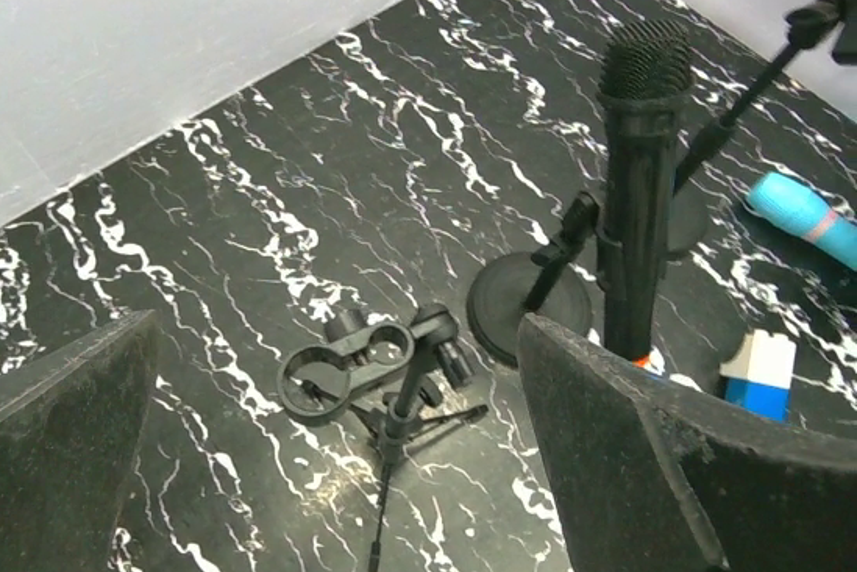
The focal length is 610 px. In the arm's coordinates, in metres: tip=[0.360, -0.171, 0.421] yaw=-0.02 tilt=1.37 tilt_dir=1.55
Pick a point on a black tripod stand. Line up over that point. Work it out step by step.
Black tripod stand: at (411, 350)
Spot straight below the gripper: (342, 509)
Offset right in the image ≈ 0.028 m
Offset up in the image ≈ 0.025 m
Image right, in the arm's axes = (cos(yaw), sin(yaw)) = (cos(-0.02), sin(-0.02)) = (1.000, -0.020)
Image up, in the arm's axes = (-sin(yaw), cos(yaw)) = (0.020, 1.000)
Move = offset right × image right + offset up × image up = 0.028 × (1.000, -0.020) + 0.025 × (0.020, 1.000) = (0.029, 0.024) m
Target = tip + move = (0.360, -0.171) + (0.029, 0.024) = (0.389, -0.147) m
Length of the move = √(0.029² + 0.024²) = 0.038 m
Lined up before moving (within 0.02 m)? 0.038 ≥ 0.02, so no
